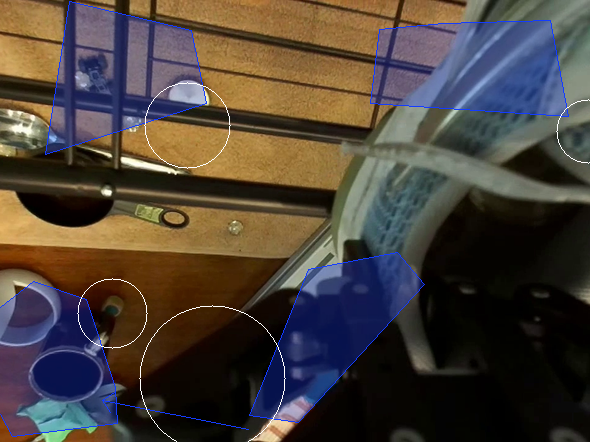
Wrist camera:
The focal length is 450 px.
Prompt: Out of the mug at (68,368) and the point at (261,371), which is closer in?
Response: The point at (261,371)

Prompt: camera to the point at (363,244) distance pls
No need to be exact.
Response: 16 centimetres

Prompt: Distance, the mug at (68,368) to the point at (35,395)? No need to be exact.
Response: 13 centimetres

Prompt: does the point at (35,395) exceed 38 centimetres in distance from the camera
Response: Yes

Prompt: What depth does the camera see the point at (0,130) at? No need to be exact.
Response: 43 centimetres

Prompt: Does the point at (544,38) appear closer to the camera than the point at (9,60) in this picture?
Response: Yes

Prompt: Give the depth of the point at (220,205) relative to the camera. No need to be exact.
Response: 20 centimetres

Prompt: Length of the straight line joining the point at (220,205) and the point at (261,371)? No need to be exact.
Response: 11 centimetres

